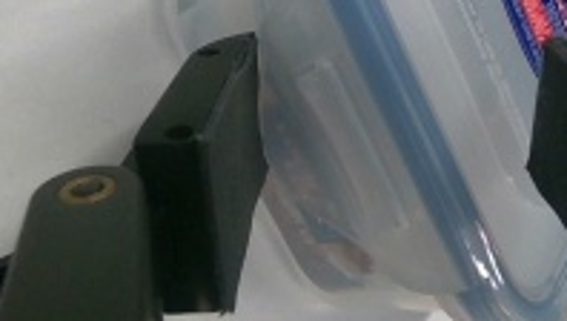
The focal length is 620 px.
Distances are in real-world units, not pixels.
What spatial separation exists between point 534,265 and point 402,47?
0.043 meters

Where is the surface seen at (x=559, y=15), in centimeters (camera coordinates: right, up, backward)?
(5.8, 3.0, -12.2)

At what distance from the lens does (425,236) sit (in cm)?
9.0

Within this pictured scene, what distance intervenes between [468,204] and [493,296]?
0.56 inches

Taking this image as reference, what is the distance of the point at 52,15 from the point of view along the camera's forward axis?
107 mm

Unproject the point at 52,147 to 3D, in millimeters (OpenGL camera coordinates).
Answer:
(-36, 2, -103)

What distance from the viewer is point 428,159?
86 millimetres

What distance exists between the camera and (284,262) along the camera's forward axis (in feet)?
0.424

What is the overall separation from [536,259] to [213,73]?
0.060m

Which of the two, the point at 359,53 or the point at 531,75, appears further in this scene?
the point at 531,75

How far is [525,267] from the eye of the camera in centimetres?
9.7

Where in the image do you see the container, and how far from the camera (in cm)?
[425,18], 9.0 cm

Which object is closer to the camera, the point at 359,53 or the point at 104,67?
the point at 359,53

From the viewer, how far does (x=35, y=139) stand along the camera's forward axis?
0.102 metres

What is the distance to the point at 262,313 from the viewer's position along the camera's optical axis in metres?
0.124

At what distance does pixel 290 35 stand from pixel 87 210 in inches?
1.55

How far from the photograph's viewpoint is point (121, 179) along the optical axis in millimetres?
69
